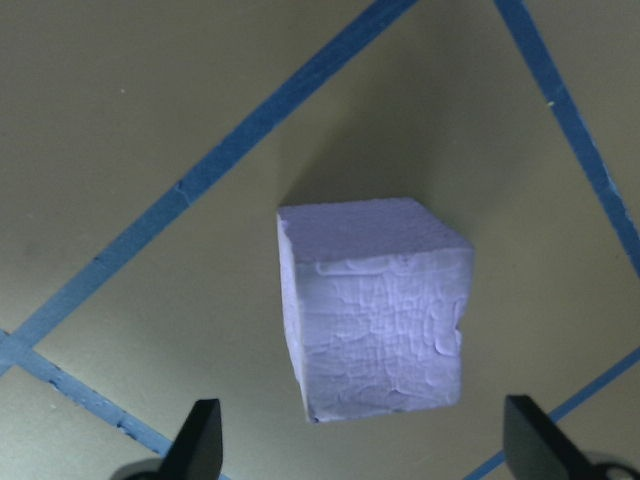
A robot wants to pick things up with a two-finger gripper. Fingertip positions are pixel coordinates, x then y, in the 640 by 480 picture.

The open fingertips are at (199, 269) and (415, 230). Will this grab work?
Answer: No

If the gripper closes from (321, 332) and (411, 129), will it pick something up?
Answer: No

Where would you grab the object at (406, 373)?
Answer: [[248, 347], [463, 335]]

